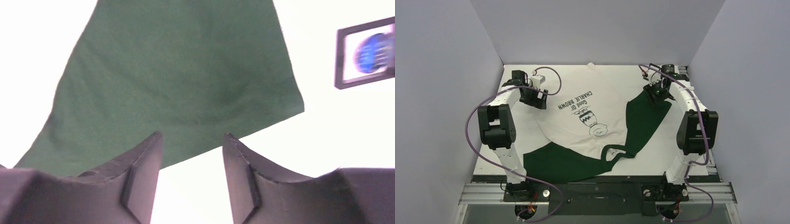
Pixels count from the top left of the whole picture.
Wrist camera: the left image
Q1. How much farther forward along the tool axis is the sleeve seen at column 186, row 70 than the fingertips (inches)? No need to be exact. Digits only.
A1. 4

